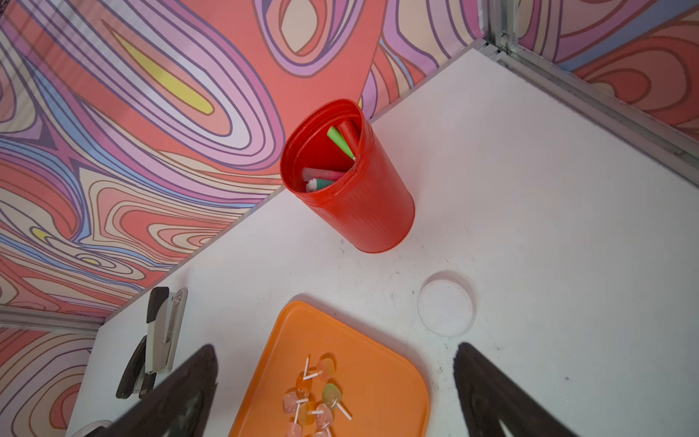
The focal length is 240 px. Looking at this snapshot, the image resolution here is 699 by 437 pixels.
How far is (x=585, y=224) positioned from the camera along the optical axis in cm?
23.5

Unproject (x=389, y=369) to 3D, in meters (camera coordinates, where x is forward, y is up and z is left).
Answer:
(0.267, -0.154, -0.056)

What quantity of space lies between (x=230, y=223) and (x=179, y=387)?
568 millimetres

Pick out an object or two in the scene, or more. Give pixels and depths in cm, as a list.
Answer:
- candies (331,394): 28.4 cm

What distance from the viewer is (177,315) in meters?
0.51

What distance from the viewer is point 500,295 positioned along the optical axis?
246 millimetres

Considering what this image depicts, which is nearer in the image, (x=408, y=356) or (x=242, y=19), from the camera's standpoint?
(x=408, y=356)

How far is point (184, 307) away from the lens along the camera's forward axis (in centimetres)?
52.6

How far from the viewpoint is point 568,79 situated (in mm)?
346

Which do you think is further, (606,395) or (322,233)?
(322,233)

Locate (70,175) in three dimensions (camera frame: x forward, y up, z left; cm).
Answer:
(43.6, 7.1, 47.7)

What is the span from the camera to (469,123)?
1.143ft

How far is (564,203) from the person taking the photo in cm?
25.0

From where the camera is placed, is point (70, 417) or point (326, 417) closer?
point (326, 417)

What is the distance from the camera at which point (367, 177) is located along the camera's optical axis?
9.08 inches

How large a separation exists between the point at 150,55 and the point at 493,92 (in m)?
0.49

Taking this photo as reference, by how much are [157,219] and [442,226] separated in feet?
1.91

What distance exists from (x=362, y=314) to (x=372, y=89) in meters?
0.36
